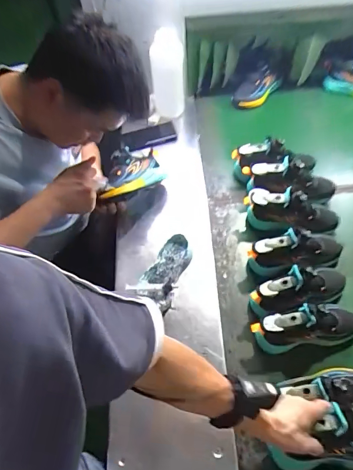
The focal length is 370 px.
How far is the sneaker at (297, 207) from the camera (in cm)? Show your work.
Edge pixels: (246, 213), (338, 217)
Physical size parallel to the image plane ~ 22.4 cm
Apparent size = sqrt((338 - 246)**2 + (217 - 213)**2) = 92 px
Depth = focal length * physical size / apparent size = 370 * 22.4 / 92 = 90.1 cm
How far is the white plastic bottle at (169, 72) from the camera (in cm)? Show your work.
Edge pixels: (166, 27), (167, 118)
Physical size parallel to the image plane ~ 29.5 cm
Apparent size = sqrt((167 - 166)**2 + (118 - 27)**2) = 91 px
Depth = focal length * physical size / apparent size = 370 * 29.5 / 91 = 119.9 cm
